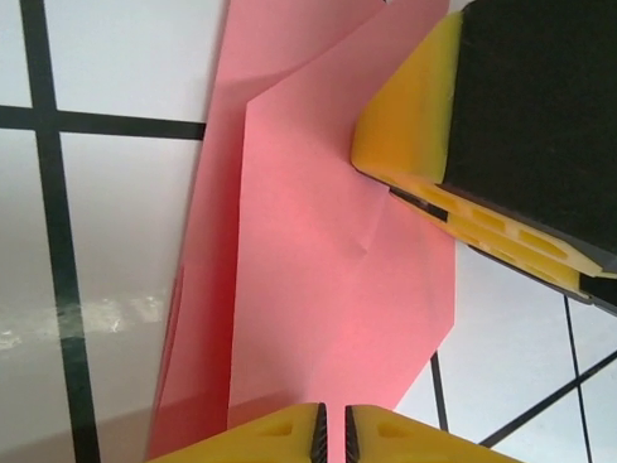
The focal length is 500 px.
lens-to-pixel <229, 326> distance (centimeters) = 10.7
pixel <87, 76> depth from viewpoint (centimeters) = 9.6
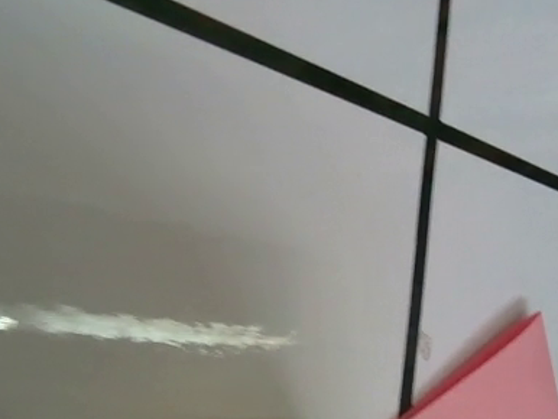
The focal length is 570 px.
lens-to-pixel <177, 385> distance (centimeters) = 8.1
pixel <353, 377> depth from viewpoint (centimeters) = 10.0
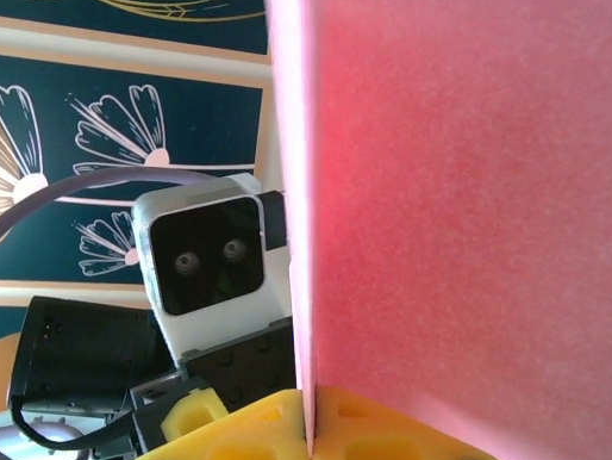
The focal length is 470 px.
lens-to-pixel <117, 302> distance (centimeters) = 68.1
pixel <151, 134> depth from viewpoint (centimeters) = 62.4
